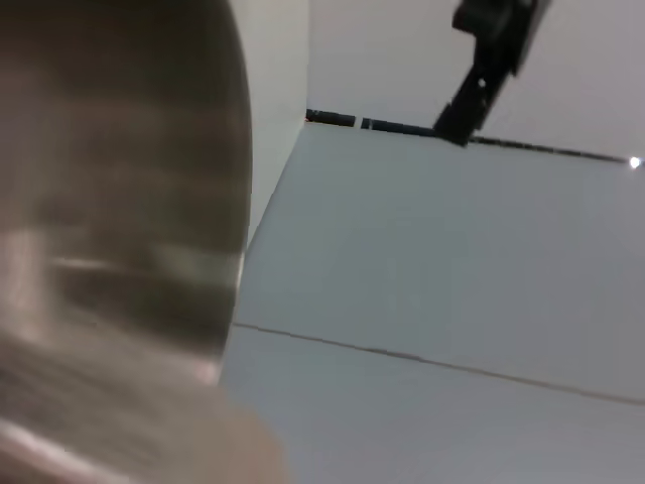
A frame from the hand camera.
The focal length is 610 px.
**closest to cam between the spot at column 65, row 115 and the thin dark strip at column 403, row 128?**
The spot at column 65, row 115

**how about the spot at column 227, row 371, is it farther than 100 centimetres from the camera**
Nope

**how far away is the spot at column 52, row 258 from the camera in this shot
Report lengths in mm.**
272 millimetres

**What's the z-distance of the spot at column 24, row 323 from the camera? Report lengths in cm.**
26.5 centimetres

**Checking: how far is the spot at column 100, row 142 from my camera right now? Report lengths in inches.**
10.3 inches

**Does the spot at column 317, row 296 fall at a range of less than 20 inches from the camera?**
Nope

